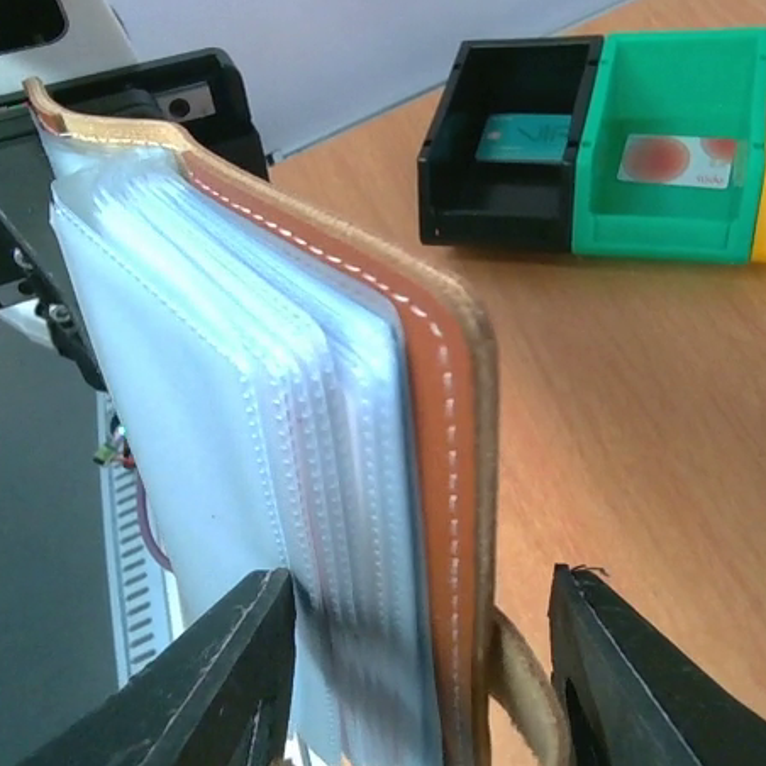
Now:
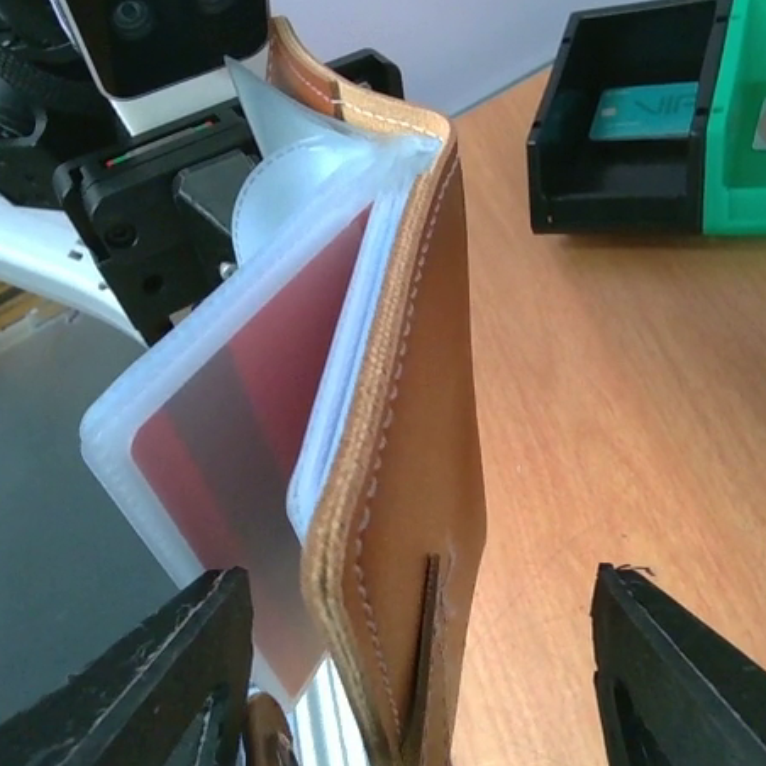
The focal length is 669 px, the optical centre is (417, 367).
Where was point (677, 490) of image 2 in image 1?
[542, 482]
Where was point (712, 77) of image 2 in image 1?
[583, 113]
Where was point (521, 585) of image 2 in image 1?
hidden
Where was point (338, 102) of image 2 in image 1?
moved
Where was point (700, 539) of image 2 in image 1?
[561, 525]
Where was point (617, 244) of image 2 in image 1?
[498, 258]
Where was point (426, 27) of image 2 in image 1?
[326, 39]
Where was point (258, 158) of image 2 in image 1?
hidden
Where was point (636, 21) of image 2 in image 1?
[520, 55]
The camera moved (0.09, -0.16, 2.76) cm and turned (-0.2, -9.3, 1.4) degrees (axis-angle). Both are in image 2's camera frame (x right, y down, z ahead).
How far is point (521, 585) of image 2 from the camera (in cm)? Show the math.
Same point in image 1: hidden, so can't triangulate
Estimated depth ≈ 40.2 cm
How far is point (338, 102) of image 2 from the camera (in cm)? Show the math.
Same point in image 1: it moved, so can't triangulate
Estimated depth ≈ 11.0 cm
